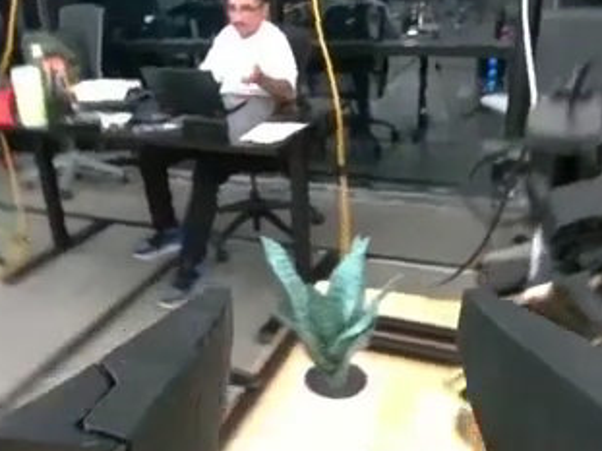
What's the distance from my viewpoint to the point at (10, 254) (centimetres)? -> Looks like 322.5 cm.
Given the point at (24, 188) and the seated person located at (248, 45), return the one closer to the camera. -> The seated person located at (248, 45) is closer to the camera.
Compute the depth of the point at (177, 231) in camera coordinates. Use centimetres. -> Looks like 321.8 cm.
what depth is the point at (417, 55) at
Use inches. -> Looks like 147.0 in.
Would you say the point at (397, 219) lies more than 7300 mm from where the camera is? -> no
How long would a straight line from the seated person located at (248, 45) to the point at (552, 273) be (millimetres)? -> Around 2251 mm.
